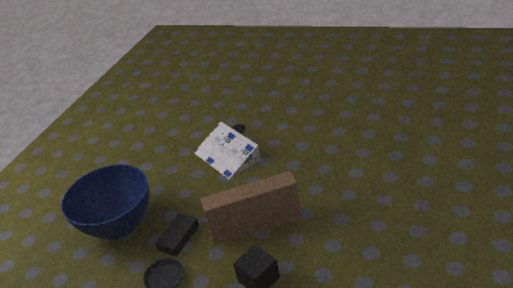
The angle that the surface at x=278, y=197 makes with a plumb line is 0°.
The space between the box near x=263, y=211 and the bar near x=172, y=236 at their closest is 0.9 inches.
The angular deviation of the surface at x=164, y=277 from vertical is 90°.
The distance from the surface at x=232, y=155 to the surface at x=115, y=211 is 8.4 inches.
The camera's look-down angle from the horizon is 37°.
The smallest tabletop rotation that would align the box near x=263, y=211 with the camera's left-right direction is 17°.
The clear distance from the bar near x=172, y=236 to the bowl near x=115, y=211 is 1.6 inches.
